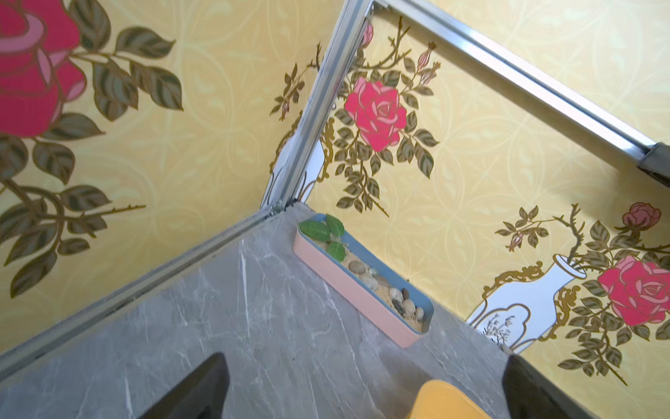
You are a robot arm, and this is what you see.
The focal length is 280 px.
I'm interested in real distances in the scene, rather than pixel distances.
how far away is the point at [255, 224] from the point at [641, 154]
A rough figure will do.
Answer: 636 mm.
How much further from the lens than the point at [284, 90] is the point at [356, 99]? A rough figure will do.
Answer: 87 mm.
Camera-wise, the point at [235, 225] or the point at [531, 31], which is closer?
Answer: The point at [531, 31].
How far apart are the point at [284, 90] and the point at [546, 390] in real space, point to point? A rough figure will do.
Answer: 463 mm.
